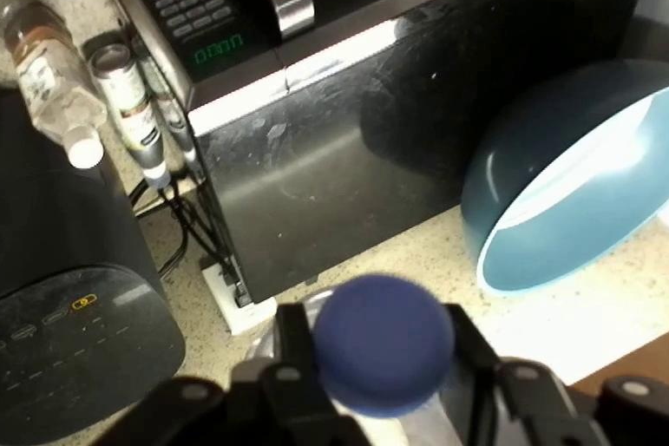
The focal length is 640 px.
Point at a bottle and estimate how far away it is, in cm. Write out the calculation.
Pixel: (68, 111)
Edges: (24, 98), (85, 68)
Size in pixels = √((85 - 24)² + (98 - 68)²) = 68 px
Actual size ≈ 6.4 cm
Distance = focal length · actual size / size in pixels = 640 · 6.4 / 68 = 60.2 cm
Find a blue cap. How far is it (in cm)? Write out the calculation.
Pixel: (383, 335)
Edges: (318, 314), (444, 377)
Size in pixels = √((444 - 318)² + (377 - 314)²) = 141 px
Actual size ≈ 3.1 cm
Distance = focal length · actual size / size in pixels = 640 · 3.1 / 141 = 14.1 cm
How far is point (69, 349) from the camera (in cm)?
65.4
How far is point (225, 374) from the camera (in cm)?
81.2
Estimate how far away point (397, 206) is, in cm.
74.4
